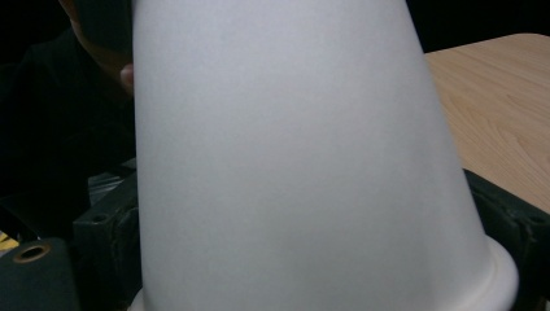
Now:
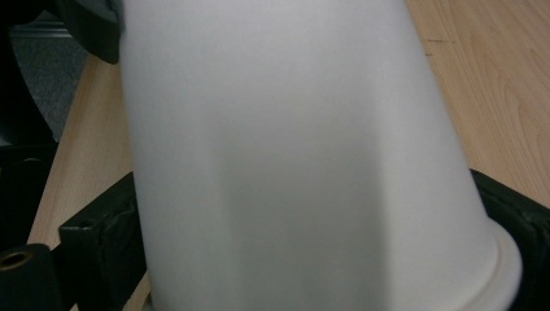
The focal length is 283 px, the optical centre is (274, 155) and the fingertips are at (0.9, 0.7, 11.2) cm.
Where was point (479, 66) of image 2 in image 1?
[466, 118]
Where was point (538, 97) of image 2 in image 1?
[533, 128]
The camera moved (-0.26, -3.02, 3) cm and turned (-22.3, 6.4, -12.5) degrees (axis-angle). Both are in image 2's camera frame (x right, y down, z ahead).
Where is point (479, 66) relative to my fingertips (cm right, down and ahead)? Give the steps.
Same point in image 1: (466, 118)
Lens distortion: small
Corrected for the turn = (466, 118) rotated by (22.3, -6.4, 12.5) degrees = (455, 45)
Shift in x = 455 - 479 = -24 px
Pixels from centre = 455 - 274 = 181 px
Depth = (focal length * move right - pixels from centre * move ahead) / shift = (283 * (-0.26) - 181 * 3) / (-24) = (-73.58 - 543) / (-24) = -616.58 / (-24) = 25.7 cm
Right of the camera: about 18.8 cm
Down from the camera: about -8.1 cm
From the fingertips = (right, down, depth) - fingertips = (18.8, -8.1, 25.7) - (0.9, 0.7, 11.2) = (17.9, -8.8, 14.5) cm
Between the fingers? no
